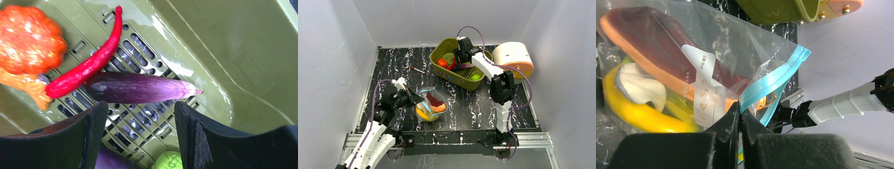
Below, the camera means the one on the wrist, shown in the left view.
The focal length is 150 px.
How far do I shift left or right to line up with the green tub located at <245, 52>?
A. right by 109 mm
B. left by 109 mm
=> A
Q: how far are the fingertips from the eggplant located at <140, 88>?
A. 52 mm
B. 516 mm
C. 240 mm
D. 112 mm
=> A
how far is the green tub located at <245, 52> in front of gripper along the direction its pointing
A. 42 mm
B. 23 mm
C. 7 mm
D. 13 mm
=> A
